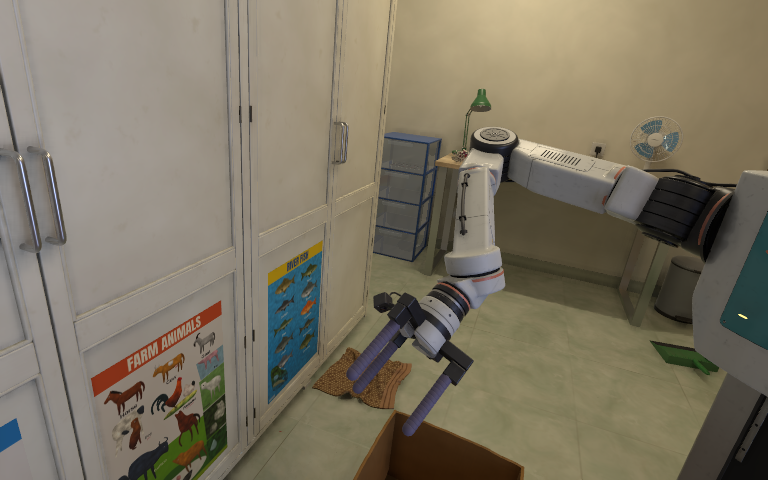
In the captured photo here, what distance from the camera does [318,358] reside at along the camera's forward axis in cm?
176.7

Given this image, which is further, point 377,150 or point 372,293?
point 372,293

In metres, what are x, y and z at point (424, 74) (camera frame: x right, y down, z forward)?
(0.298, -1.218, 3.014)

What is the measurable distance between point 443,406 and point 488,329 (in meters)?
0.71

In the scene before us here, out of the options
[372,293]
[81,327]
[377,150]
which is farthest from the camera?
[372,293]

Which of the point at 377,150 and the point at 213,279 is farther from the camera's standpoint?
the point at 377,150

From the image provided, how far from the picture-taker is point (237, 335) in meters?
1.17

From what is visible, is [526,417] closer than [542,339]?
Yes

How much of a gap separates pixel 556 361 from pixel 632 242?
52.09 inches

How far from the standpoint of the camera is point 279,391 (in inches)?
59.17

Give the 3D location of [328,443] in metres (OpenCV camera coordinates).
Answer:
(-0.197, 0.721, 1.450)

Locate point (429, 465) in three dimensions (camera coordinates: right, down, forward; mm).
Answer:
(138, 685, 1243)

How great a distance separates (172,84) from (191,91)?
0.160ft

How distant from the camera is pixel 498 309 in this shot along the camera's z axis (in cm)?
250.2

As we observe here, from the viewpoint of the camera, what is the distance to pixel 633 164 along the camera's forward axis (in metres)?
2.72

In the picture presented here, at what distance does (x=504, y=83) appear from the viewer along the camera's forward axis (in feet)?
9.34

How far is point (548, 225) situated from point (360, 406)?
80.97 inches

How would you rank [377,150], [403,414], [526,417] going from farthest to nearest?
[377,150] → [526,417] → [403,414]

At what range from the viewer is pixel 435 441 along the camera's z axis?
1.20 m

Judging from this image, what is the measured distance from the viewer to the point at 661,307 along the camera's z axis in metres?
2.65

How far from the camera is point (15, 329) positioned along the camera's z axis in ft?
2.07

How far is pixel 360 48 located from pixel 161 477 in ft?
4.84

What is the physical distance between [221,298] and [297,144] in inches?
20.19
